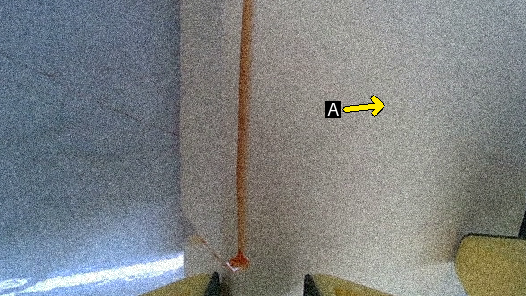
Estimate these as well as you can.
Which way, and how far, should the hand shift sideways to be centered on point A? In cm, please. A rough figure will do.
Right: 3cm
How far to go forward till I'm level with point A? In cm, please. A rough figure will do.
Roughly 3cm
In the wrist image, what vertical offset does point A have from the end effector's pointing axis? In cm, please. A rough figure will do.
Up: 4cm
